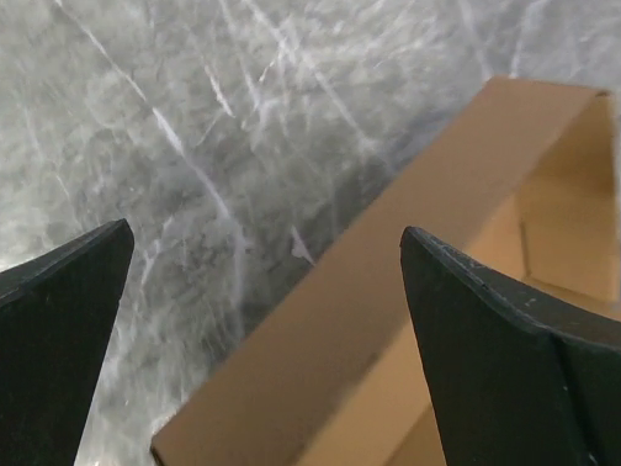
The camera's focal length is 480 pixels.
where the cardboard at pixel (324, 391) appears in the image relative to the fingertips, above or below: below
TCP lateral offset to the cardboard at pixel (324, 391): right 0.02 meters
